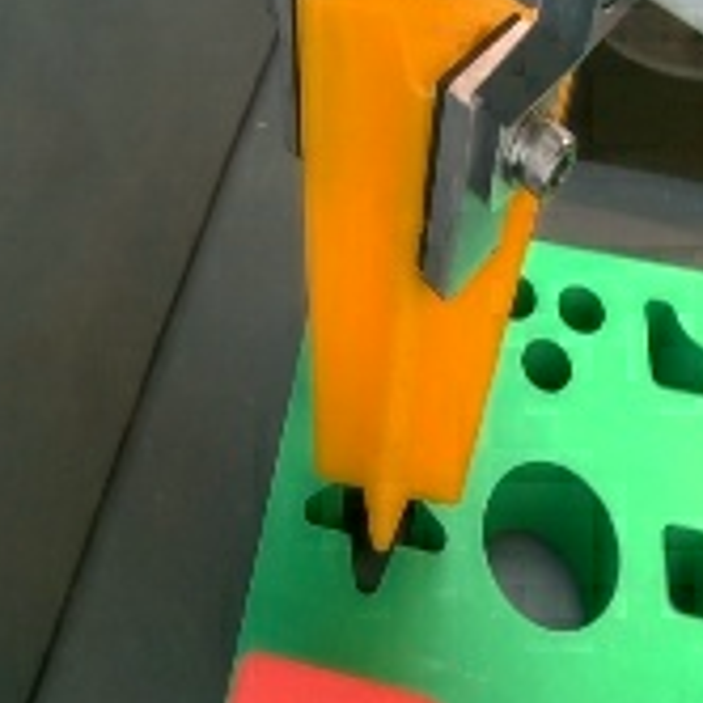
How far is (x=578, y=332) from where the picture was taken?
1.089ft

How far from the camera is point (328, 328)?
0.17 m

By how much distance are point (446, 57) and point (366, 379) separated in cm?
7.0

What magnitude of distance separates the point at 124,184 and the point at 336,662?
225 mm

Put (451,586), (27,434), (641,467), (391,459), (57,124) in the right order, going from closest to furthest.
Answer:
(391,459) → (451,586) → (641,467) → (27,434) → (57,124)

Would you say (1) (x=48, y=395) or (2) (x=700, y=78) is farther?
(2) (x=700, y=78)

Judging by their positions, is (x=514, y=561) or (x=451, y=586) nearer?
(x=451, y=586)

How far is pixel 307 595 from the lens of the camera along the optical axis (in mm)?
252

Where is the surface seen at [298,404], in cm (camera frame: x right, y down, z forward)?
(-2.3, 1.7, 28.8)

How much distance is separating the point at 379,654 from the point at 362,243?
0.14 metres

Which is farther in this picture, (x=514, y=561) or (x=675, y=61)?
(x=675, y=61)

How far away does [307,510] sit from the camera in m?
0.27

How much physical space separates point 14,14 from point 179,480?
0.637 feet

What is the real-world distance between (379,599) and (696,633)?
0.382 ft

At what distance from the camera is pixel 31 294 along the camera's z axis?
1.009ft

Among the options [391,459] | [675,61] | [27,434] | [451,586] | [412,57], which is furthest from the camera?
[675,61]

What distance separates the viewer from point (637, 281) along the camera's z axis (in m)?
0.32

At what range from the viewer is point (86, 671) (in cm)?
28.7

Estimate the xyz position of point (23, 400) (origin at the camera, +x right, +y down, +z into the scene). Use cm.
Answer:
(-14.8, 1.6, 29.7)

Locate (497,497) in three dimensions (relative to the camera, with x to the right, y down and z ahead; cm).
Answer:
(6.1, 4.6, 28.2)

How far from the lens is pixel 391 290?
15.4 cm

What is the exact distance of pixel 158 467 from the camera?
33.0cm

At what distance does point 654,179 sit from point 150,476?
334 millimetres
